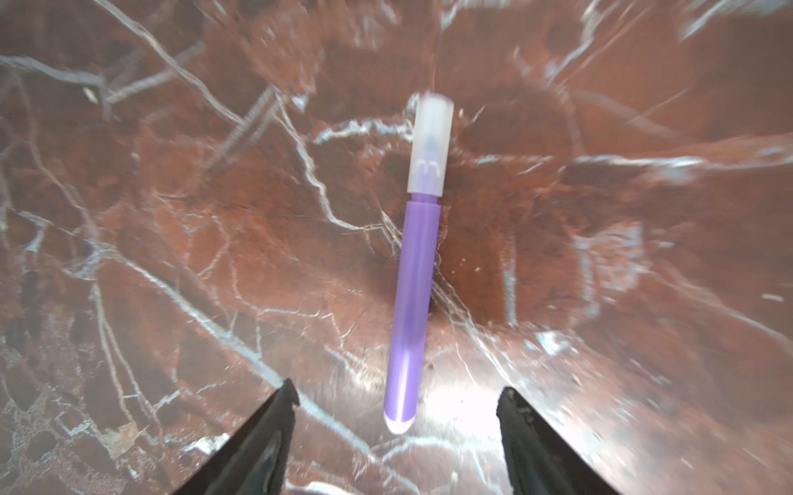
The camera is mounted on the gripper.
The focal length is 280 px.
Set the gripper width for the capped purple pen seen at (411, 278): how wide is it? Report lengths in inches. Digits only.
=> 0.6
Give an estimate of the overall length of the capped purple pen seen at (411, 278). Report lengths in inches. Digits only.
=> 5.5
